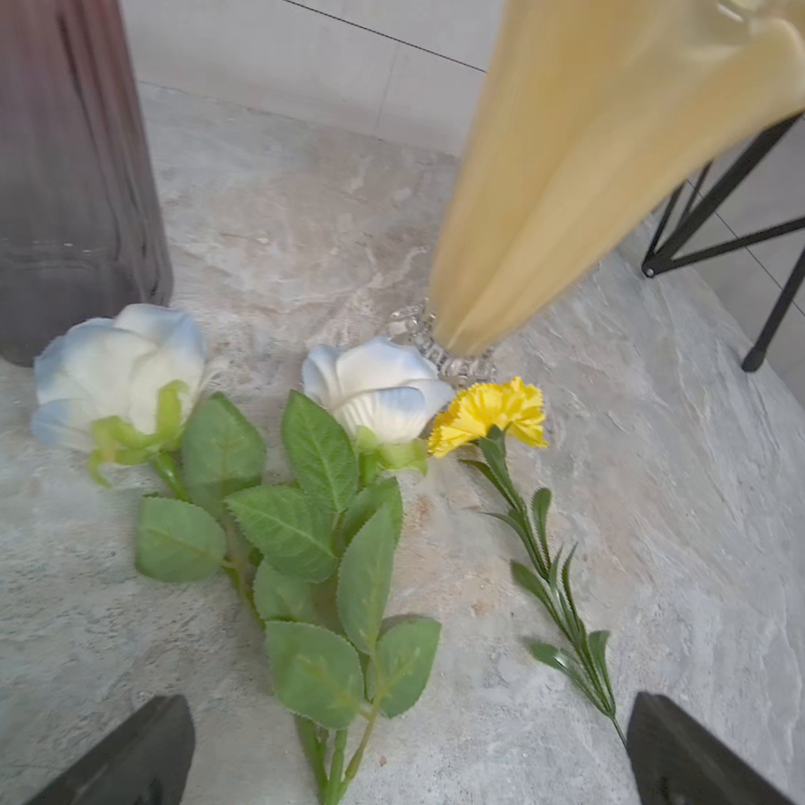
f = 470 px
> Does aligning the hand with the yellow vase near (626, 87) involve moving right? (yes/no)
Yes
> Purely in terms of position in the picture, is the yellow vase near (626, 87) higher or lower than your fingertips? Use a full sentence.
In the picture, the yellow vase near (626, 87) appears higher than the fingertips.
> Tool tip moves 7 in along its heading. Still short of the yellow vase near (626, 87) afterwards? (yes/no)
No
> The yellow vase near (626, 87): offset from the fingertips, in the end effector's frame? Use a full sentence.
Using the gripper's own axes, the move from the fingertips to the yellow vase near (626, 87) is 2.9 in to the right, 4.5 in up and 5.4 in forward.
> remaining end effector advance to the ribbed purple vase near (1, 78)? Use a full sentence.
Along the tool axis, the ribbed purple vase near (1, 78) sits beyond the tool tip by 4.8 in.
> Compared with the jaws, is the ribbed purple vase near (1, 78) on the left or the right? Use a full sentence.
To reach the ribbed purple vase near (1, 78), the hand has to go left.
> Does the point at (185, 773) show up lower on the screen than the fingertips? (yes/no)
Yes.
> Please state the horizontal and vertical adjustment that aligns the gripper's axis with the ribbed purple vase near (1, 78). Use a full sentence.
The sideways and vertical offset from the gripper's axis to the ribbed purple vase near (1, 78) is 5.2 in to the left and 4.6 in up.
